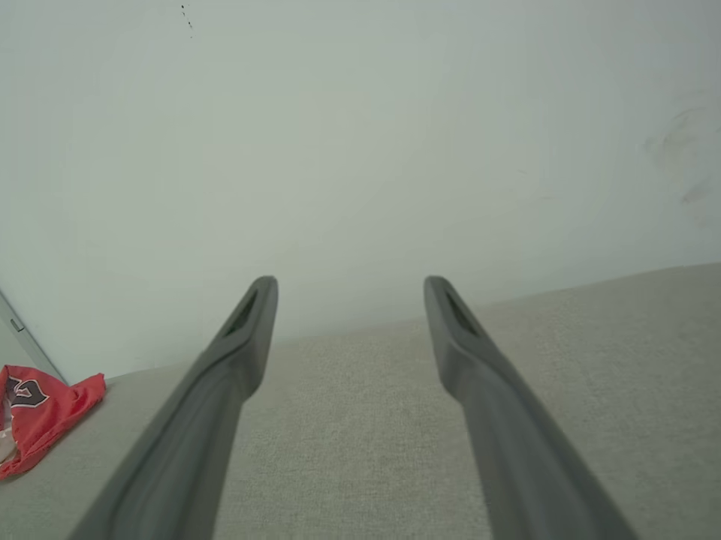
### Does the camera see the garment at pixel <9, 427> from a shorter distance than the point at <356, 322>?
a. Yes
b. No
a

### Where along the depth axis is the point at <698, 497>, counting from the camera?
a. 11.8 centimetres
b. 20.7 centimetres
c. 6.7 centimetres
b

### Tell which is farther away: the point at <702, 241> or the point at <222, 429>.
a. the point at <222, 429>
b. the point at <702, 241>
b

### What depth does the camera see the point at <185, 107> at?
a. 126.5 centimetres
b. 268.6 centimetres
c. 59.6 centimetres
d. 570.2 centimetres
c

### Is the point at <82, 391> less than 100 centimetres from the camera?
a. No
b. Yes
b

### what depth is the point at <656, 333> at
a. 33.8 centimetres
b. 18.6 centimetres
a

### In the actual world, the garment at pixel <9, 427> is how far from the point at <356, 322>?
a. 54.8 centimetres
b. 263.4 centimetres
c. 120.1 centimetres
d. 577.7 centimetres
a

